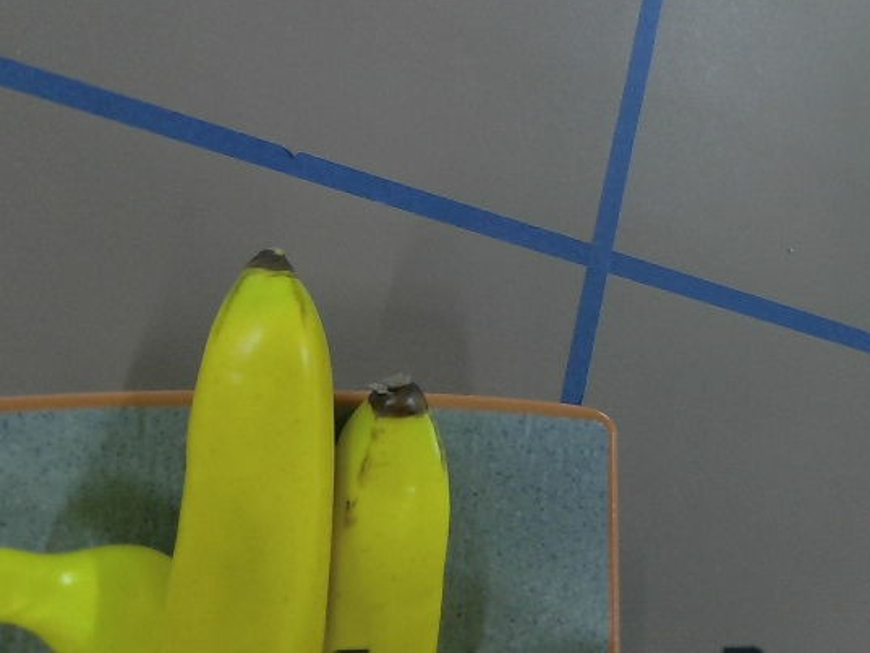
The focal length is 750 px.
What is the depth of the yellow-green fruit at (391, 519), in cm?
21.2
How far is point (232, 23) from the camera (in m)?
0.28
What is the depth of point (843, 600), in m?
0.34
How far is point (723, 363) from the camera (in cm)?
33.8
